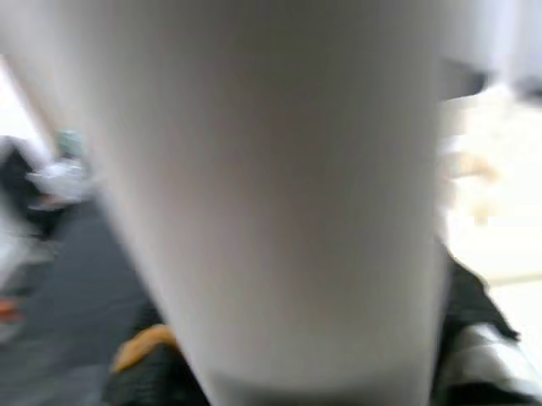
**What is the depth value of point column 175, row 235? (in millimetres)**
approximately 48 millimetres

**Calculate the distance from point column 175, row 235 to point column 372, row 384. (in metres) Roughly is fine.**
approximately 0.05 metres

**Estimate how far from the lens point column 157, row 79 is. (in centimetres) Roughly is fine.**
approximately 4 centimetres

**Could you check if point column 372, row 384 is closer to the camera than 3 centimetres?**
nope

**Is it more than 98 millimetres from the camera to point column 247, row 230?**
nope

